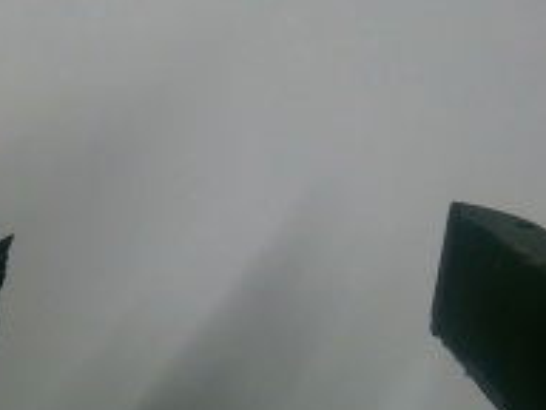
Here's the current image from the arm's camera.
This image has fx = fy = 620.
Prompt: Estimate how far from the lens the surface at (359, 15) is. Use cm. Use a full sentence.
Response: The range from the camera to the surface at (359, 15) is 20.7 cm.

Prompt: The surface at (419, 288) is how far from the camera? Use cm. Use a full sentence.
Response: The estimated depth of the surface at (419, 288) from the camera is 16.5 cm.

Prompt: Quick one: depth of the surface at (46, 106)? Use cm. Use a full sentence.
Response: Looking through the camera, the surface at (46, 106) is about 16.1 cm away.

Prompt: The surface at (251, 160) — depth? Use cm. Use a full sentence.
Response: From where the picture was taken, the surface at (251, 160) is about 16.9 cm away.

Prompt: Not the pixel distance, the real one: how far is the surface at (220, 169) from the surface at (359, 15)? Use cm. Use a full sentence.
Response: The surface at (220, 169) and the surface at (359, 15) are 7.8 cm apart.

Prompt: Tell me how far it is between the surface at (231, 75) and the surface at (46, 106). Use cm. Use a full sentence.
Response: Taking depth into account, the surface at (231, 75) and the surface at (46, 106) are 5.5 cm apart.

